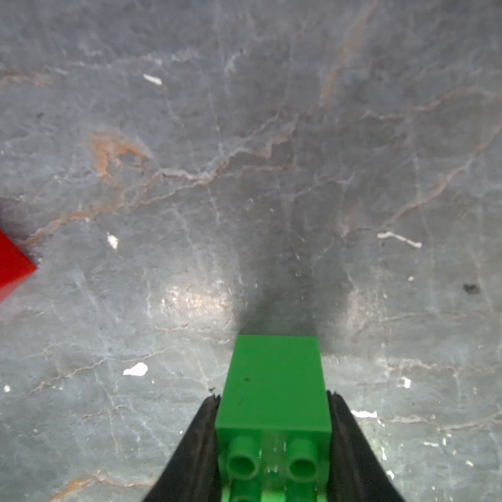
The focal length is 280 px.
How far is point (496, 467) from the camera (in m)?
0.13
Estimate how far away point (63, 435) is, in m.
0.14
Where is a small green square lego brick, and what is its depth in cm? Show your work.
Location: (274, 421)
Edge pixels: (216, 418), (330, 418)
Span in the image = 330 − 216 = 114 px
Physical span ≈ 3.1 cm
Distance = focal length × physical span / span in the image = 280 × 3.1 / 114 = 7.6 cm
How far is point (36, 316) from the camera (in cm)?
11.4
